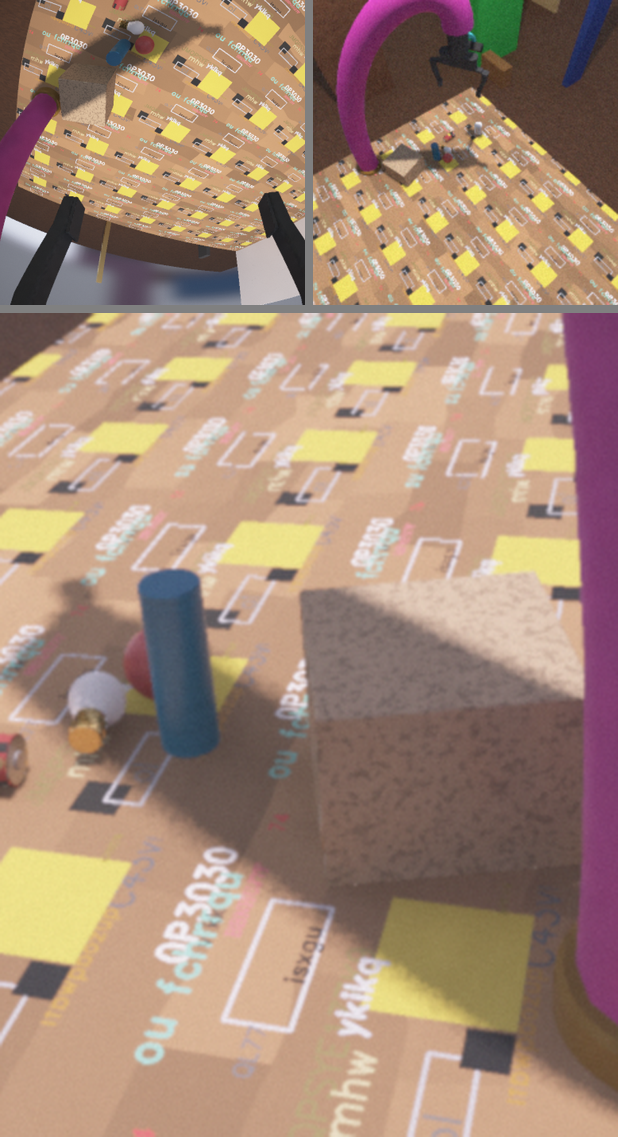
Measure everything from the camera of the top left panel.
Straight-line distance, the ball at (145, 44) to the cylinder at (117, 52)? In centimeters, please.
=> ~6.6 centimeters
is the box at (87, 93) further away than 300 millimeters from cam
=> Yes
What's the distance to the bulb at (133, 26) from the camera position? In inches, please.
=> ~14.2 inches
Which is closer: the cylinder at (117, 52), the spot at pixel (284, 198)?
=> The cylinder at (117, 52)
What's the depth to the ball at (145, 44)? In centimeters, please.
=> ~37.5 centimeters
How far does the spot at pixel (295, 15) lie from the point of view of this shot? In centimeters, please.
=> ~30.7 centimeters
